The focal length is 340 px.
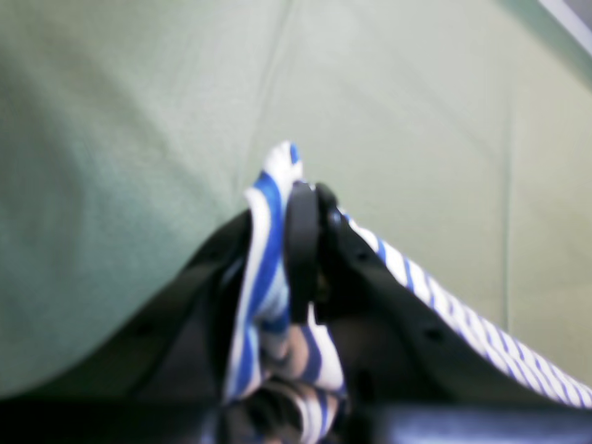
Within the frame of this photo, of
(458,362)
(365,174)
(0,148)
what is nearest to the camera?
(458,362)

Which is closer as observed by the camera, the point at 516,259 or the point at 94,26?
the point at 94,26

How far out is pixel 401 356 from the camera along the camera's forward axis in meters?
0.064

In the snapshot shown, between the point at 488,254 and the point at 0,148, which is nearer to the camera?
the point at 0,148

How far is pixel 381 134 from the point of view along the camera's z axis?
267 millimetres

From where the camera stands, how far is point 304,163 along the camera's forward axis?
229 mm

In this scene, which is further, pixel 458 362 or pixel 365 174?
pixel 365 174

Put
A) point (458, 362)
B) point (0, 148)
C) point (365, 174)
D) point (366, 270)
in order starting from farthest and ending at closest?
point (365, 174)
point (0, 148)
point (366, 270)
point (458, 362)

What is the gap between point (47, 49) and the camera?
0.173m

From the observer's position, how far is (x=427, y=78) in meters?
0.306

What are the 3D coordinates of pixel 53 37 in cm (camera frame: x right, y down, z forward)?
(-13.0, -9.9, 17.6)

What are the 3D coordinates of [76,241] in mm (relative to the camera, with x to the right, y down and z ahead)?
(-108, 10, 161)

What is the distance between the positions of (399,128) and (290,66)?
0.336 feet

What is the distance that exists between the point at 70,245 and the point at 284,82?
0.544 ft

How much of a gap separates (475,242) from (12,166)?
316mm

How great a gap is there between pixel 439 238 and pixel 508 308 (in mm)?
85

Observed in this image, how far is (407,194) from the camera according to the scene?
0.873ft

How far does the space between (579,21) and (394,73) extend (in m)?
0.393

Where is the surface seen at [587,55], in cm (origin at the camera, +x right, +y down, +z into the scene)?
(41.2, -23.6, 47.8)

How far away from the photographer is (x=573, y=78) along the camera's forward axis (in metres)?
0.440

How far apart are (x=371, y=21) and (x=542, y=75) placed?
257 millimetres

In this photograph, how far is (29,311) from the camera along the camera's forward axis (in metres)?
0.147

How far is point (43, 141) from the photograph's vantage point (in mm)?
163
